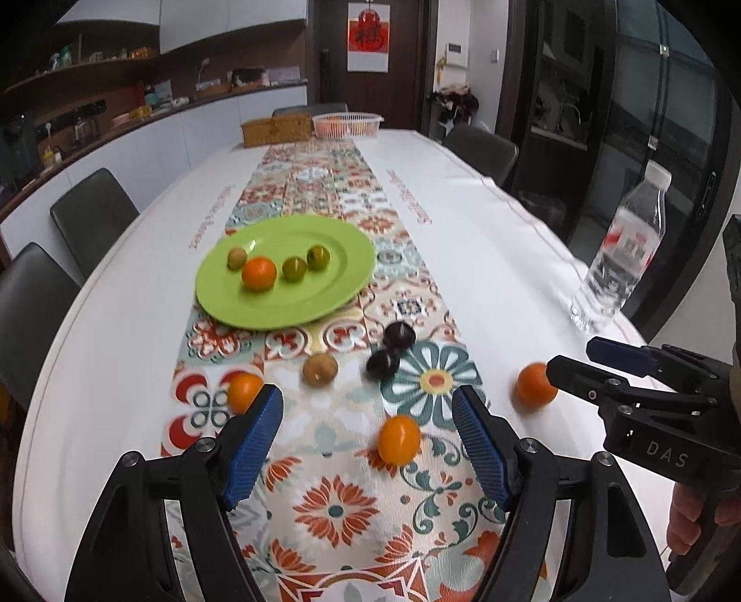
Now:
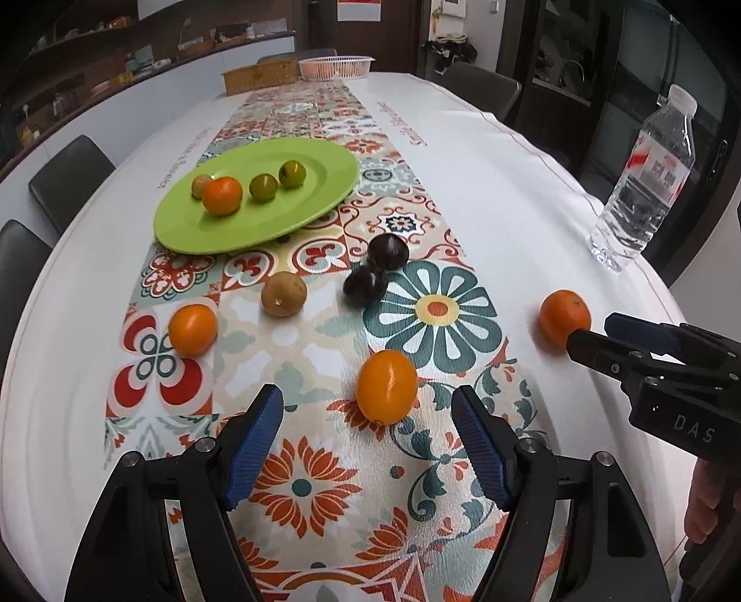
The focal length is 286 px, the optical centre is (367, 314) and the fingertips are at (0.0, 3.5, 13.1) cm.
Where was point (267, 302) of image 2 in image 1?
[308, 376]
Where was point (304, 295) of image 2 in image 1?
[335, 371]
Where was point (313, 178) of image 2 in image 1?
[336, 262]
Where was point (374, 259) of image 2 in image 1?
[389, 341]
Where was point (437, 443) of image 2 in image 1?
[434, 479]
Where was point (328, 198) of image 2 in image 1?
[350, 286]
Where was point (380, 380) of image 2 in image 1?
[394, 436]
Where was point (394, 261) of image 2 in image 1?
[404, 343]
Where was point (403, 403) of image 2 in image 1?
[410, 450]
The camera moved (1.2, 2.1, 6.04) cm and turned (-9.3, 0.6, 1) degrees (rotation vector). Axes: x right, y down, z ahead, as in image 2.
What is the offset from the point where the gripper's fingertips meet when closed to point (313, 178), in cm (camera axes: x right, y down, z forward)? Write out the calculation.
Match in image 1: (336, 262)
Lens distortion: too large to triangulate
Depth ≈ 26.9 cm
Right of the camera ≈ -5.6 cm
Down from the camera ≈ -14.1 cm
Offset = (right, down, depth) - fingertips = (-5.6, -14.1, 26.9) - (0.0, 3.5, 13.1) = (-5.6, -17.6, 13.8) cm
Is that point where the fingertips would close? no
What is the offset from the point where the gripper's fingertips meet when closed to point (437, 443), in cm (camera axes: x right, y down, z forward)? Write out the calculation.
Match in image 1: (434, 479)
Lens distortion: too large to triangulate
Depth ≈ 13.8 cm
Right of the camera ≈ 3.8 cm
Down from the camera ≈ 6.9 cm
Offset = (right, down, depth) - fingertips = (3.8, 6.9, 13.8) - (0.0, 3.5, 13.1) = (3.8, 3.4, 0.7) cm
Is that point where the fingertips would close? no
